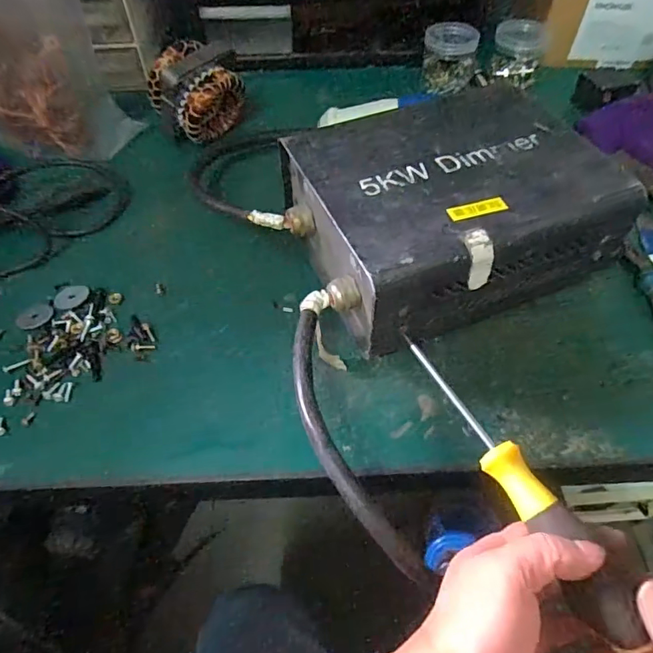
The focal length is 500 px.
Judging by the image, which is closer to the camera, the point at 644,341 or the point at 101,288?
the point at 644,341

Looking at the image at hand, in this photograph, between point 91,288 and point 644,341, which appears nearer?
point 644,341

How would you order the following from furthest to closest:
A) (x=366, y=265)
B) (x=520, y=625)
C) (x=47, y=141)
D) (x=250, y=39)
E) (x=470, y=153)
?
(x=250, y=39)
(x=47, y=141)
(x=470, y=153)
(x=366, y=265)
(x=520, y=625)

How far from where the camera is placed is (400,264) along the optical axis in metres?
0.310

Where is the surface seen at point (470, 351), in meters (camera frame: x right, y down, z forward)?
(0.114, 0.020, 0.392)

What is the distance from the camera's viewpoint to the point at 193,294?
1.418 ft

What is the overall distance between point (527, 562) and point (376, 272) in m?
0.174

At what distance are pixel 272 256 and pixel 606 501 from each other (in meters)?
0.937

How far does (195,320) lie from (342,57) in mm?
452

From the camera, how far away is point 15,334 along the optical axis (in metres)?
0.405

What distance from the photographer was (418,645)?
0.232 meters

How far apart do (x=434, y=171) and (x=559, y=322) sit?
0.159 metres

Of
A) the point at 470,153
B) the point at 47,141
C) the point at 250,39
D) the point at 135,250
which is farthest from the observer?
the point at 250,39

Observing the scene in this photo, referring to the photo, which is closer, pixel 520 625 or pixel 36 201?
pixel 520 625

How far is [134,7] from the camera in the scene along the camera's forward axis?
22.82 inches

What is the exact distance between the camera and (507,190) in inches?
13.78

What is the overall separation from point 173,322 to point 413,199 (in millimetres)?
217

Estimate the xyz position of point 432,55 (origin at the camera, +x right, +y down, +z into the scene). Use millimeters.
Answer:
(130, -331, 606)

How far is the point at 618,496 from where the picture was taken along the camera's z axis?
39.23 inches

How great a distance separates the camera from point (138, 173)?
525mm

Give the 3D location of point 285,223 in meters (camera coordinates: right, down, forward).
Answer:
(-0.034, -0.086, 0.416)

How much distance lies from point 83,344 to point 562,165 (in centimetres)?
39.6

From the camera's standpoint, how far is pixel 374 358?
15.34 inches
